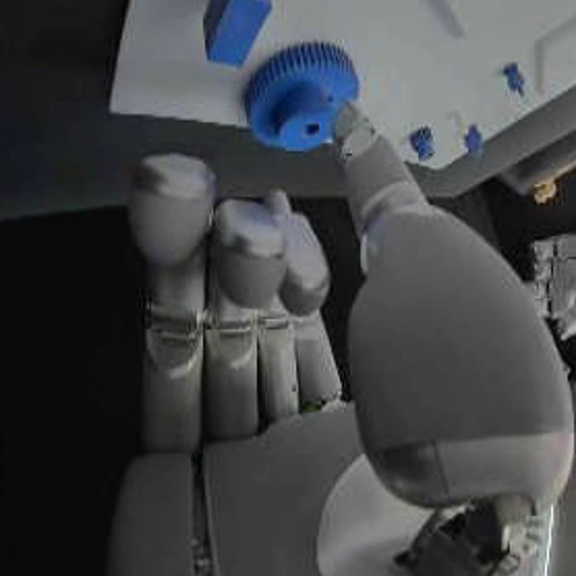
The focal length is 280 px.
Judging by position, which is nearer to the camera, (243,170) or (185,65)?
(185,65)

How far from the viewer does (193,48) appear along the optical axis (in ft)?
0.30

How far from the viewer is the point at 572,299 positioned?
18.0cm

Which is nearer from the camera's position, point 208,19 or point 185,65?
point 208,19

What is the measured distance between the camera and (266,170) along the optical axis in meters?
0.22

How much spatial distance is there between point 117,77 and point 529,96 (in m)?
0.34

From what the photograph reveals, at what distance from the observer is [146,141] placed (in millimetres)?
141

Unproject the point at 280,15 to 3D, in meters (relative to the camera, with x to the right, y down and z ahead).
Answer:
(-0.007, -0.084, 0.087)

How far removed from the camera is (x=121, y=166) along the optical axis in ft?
0.50

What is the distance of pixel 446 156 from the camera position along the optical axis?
0.963 feet

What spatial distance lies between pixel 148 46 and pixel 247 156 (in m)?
0.11

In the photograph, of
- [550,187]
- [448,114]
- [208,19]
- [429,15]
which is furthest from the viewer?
[550,187]

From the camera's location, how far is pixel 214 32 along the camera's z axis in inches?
2.50

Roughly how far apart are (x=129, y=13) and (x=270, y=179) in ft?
0.56

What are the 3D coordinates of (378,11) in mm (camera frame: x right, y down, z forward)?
(35, -96, 91)

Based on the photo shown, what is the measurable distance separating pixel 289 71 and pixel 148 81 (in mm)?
61

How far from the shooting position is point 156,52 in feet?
0.29

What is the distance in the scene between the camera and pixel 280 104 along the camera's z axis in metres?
0.12

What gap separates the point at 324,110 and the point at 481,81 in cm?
14.6

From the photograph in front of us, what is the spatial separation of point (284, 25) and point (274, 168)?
12.7 cm

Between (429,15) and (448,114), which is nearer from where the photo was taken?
(429,15)

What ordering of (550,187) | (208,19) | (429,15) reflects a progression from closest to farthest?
(208,19) < (429,15) < (550,187)

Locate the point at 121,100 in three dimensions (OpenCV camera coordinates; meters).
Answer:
(-0.077, -0.062, 0.102)
